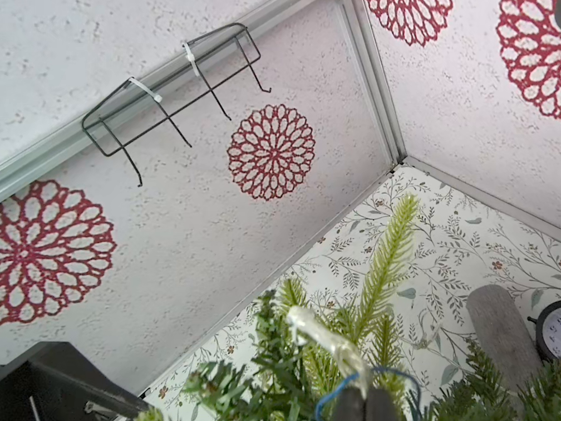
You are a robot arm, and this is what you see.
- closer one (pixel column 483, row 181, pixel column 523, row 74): pixel column 523, row 74
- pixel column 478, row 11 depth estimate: 43.3cm
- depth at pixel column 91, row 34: 53.0cm
